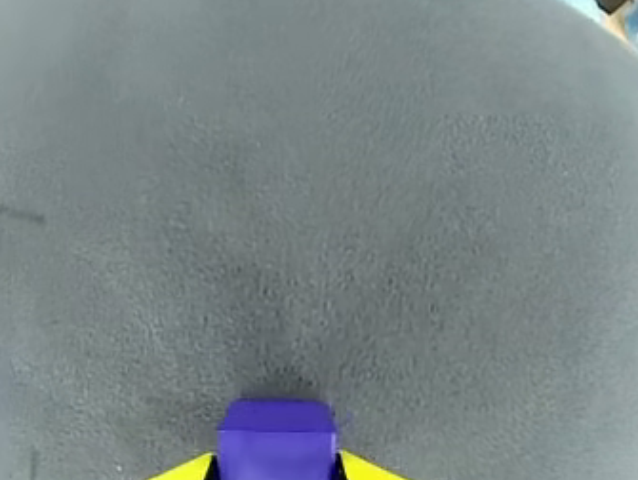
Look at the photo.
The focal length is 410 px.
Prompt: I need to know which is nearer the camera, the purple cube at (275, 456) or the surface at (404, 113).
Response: The purple cube at (275, 456).

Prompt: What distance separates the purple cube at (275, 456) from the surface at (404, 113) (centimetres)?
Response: 11.6 cm.

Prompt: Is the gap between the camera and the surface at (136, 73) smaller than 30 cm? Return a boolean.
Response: True

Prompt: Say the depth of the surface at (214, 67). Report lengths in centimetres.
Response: 13.7 cm.

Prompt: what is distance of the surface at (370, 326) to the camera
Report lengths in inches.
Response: 4.9 in.

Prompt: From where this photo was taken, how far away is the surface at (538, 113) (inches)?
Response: 5.5 in.

